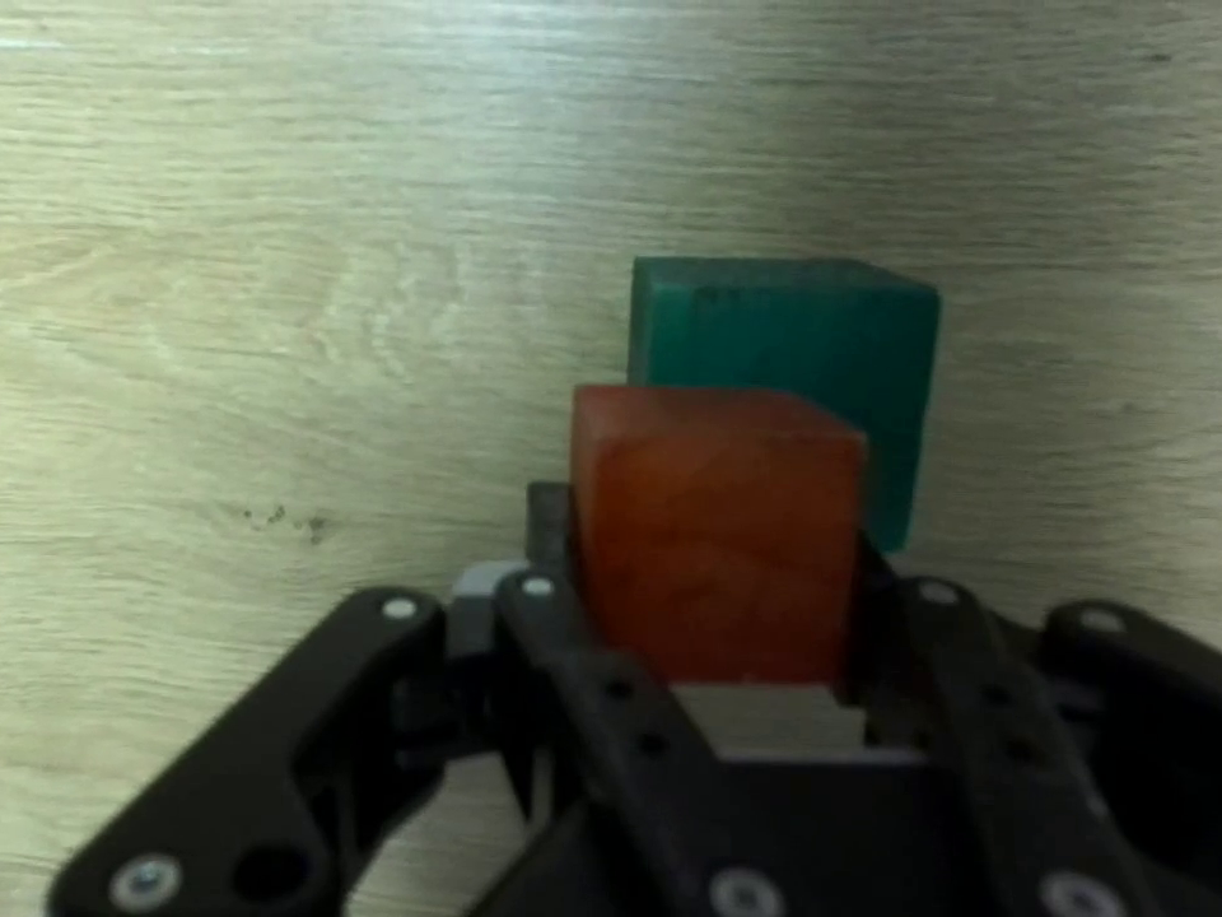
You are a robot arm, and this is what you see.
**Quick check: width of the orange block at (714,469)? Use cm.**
4cm.

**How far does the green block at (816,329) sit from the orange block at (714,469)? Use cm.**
4cm.

